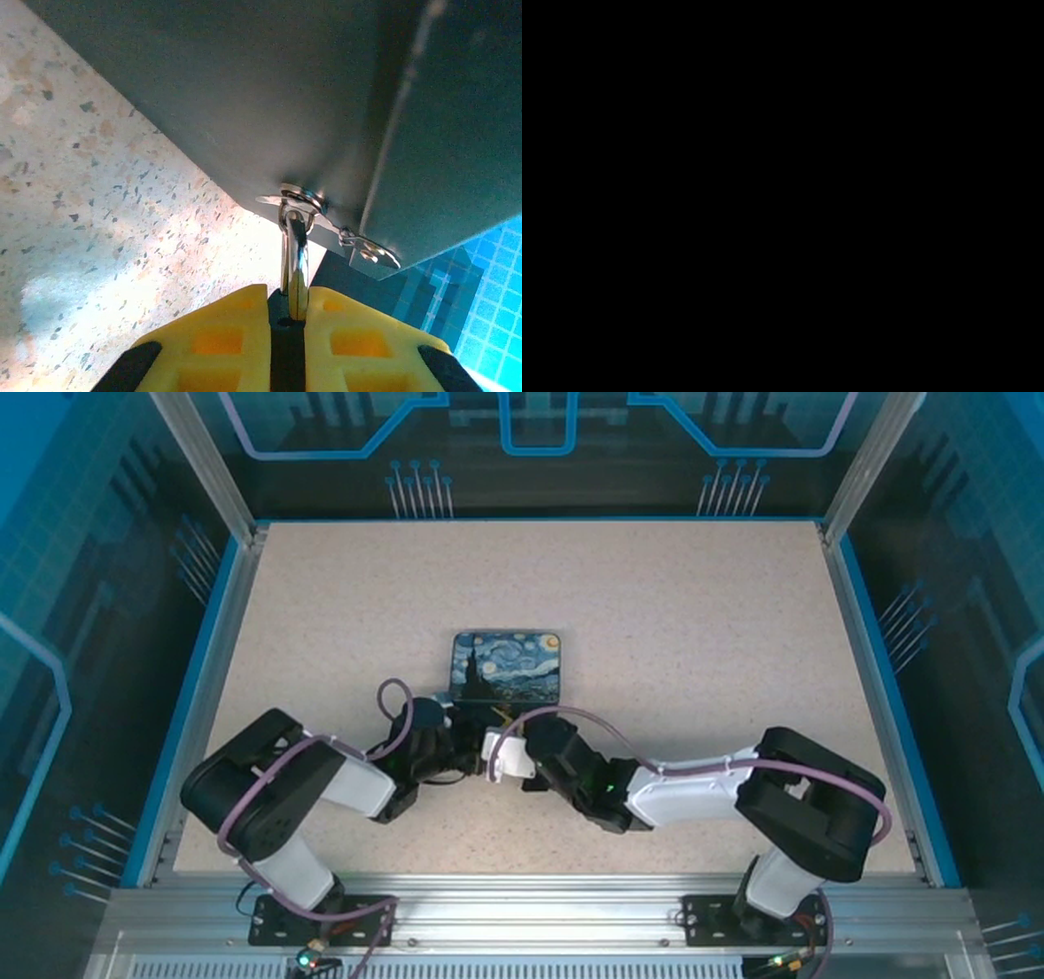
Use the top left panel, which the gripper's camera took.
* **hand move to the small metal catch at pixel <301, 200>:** right: 0 cm, up: 3 cm, forward: 0 cm
